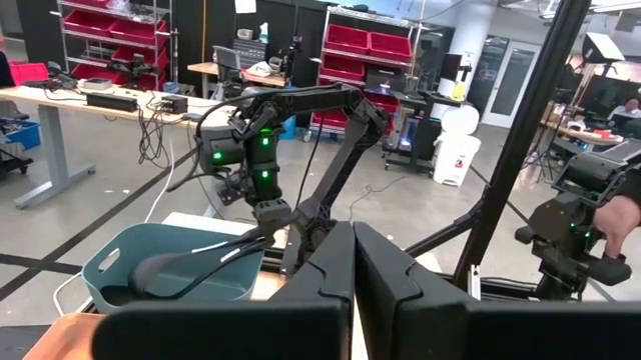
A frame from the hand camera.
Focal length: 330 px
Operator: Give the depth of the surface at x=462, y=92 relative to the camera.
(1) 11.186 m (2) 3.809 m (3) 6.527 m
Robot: (2) 3.809 m
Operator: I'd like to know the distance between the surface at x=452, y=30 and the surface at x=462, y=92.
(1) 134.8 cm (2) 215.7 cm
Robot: (1) 134.8 cm
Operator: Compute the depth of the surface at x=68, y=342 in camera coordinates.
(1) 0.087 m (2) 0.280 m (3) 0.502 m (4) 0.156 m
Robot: (3) 0.502 m
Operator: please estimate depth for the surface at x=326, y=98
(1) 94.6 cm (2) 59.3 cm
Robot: (2) 59.3 cm
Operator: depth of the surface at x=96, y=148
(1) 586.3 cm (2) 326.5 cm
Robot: (2) 326.5 cm
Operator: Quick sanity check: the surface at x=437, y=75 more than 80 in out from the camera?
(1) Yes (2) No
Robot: (1) Yes
